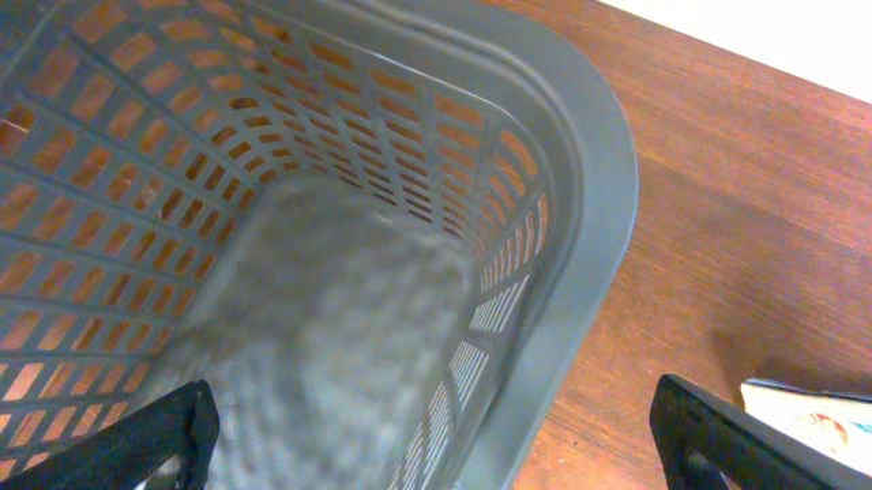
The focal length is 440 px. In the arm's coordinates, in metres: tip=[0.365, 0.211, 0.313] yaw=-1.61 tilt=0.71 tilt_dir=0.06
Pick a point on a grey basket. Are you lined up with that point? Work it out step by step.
Grey basket: pixel (586, 162)
Where the gripper would land, going straight down: (466, 369)
Error right in the picture ≈ 0.046 m
Error up in the picture ≈ 0.072 m
Picture right, in the arm's axes = (cos(yaw), sin(yaw)) = (cos(-1.61), sin(-1.61)) = (-0.039, -0.999)
Picture up, in the arm's axes = (-sin(yaw), cos(yaw)) = (0.999, -0.039)
Move = error right × picture right + error up × picture up = 0.046 × (-0.039, -0.999) + 0.072 × (0.999, -0.039) = (0.070, -0.049) m
Goal = tip + move = (0.365, 0.211) + (0.070, -0.049) = (0.435, 0.162) m
Distance to move = √(0.070² + (-0.049)²) = 0.085 m
Lined up (within 0.02 m)? 0.085 ≥ 0.02, so no
